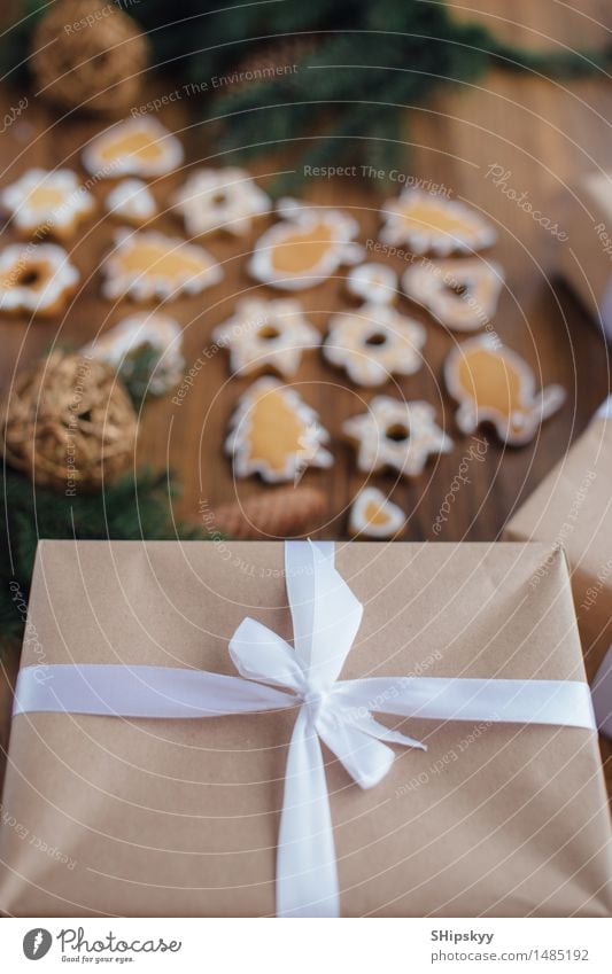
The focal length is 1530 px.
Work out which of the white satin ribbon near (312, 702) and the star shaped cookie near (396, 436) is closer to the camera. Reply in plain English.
Of the white satin ribbon near (312, 702) and the star shaped cookie near (396, 436), the shallower in depth is the white satin ribbon.
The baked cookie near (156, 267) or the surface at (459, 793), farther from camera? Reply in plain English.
Comparing the surface at (459, 793) and the baked cookie near (156, 267), the more distant object is the baked cookie near (156, 267).
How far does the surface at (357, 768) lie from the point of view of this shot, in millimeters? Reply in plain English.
In this image, the depth of the surface at (357, 768) is roughly 785 millimeters.
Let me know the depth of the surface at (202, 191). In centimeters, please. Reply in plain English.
From the viewpoint of this photo, the surface at (202, 191) is 113.7 centimeters away.
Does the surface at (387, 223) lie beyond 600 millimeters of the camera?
Yep
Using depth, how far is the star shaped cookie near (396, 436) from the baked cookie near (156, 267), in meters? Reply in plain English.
Straight-line distance, the star shaped cookie near (396, 436) to the baked cookie near (156, 267): 0.220 meters.
